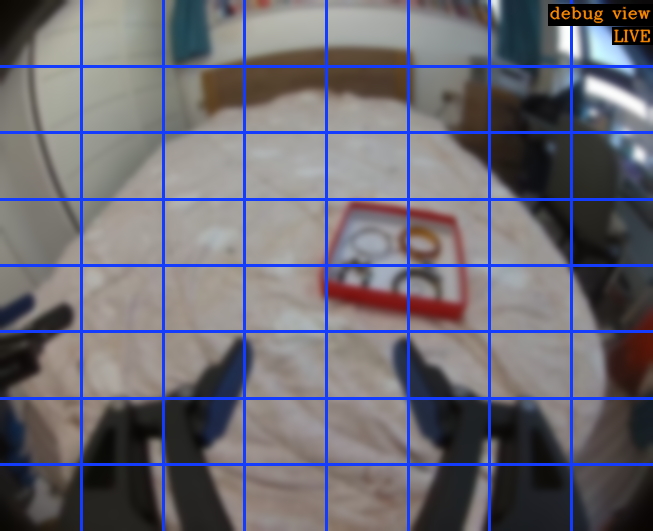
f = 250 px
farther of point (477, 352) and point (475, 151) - Point (475, 151).
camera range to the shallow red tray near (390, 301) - 322 millimeters.
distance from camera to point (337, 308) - 343 millimeters.
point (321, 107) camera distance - 1191 millimeters.
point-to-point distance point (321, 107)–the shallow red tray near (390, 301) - 1316 millimeters.
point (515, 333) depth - 270 millimeters.
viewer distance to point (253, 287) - 374 millimeters.
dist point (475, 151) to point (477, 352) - 1689 millimeters.
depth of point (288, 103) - 1224 millimeters.
